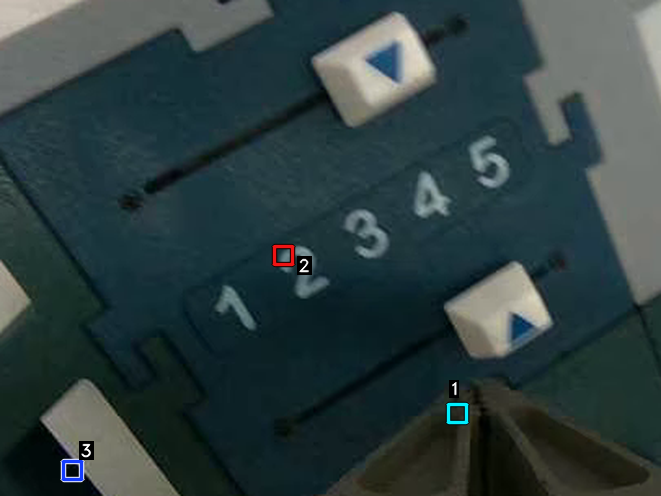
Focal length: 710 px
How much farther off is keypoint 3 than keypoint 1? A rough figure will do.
roughly 49 millimetres

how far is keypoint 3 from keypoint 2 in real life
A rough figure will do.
roughly 70 millimetres

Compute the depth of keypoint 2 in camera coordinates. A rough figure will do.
roughly 143 millimetres

